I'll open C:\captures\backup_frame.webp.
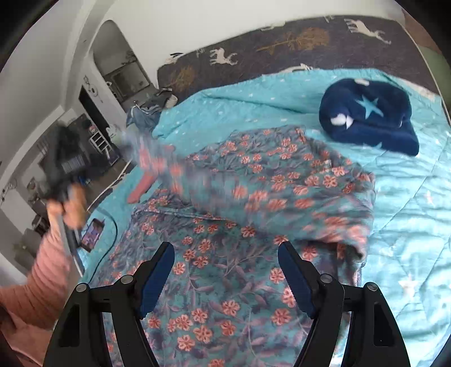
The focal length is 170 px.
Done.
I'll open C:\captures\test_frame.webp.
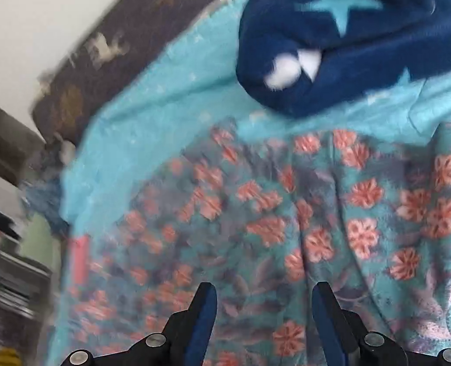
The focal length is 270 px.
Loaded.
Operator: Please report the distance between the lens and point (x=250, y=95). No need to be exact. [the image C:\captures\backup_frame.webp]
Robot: About 27 in
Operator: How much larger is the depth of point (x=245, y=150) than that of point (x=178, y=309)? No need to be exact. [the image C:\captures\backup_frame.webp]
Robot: About 7 in
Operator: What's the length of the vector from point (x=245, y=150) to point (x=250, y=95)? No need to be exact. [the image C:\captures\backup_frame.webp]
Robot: About 20 in
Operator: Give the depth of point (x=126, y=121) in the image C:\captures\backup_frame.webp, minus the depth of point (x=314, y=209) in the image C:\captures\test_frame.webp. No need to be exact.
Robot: 42 in
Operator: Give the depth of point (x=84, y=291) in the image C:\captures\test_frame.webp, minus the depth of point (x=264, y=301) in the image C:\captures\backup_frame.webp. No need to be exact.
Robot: 7 in
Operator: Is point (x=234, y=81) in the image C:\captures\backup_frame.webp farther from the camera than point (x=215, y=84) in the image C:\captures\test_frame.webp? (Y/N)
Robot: Y
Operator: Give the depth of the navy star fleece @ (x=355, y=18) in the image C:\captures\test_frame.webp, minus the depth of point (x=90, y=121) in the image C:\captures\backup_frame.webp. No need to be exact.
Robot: -102 in
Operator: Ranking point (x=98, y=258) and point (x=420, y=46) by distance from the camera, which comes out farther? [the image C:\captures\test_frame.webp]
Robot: Point (x=98, y=258)
